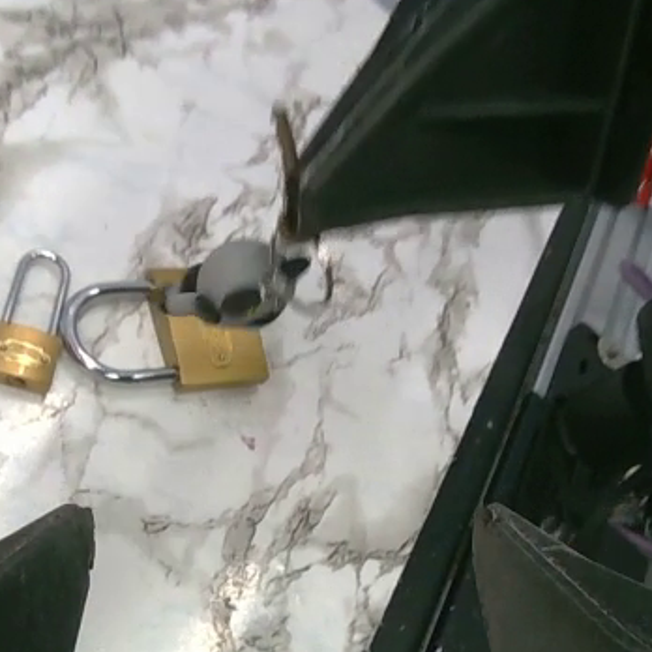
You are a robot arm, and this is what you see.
- Which direction, as seen by the camera, would carry the smaller padlock at pixel (23,347) away from the larger brass padlock at pixel (216,353) rather than toward it: left or right?
[A] right [B] left
- B
- Say the smaller padlock at pixel (23,347) is blown rightward. Does it drift toward the edge or the middle of the image?
[A] the edge [B] the middle
- B
- If the larger brass padlock at pixel (216,353) were nudged toward the picture's centre line, which way would it travel, right or left?
[A] left [B] right
- B
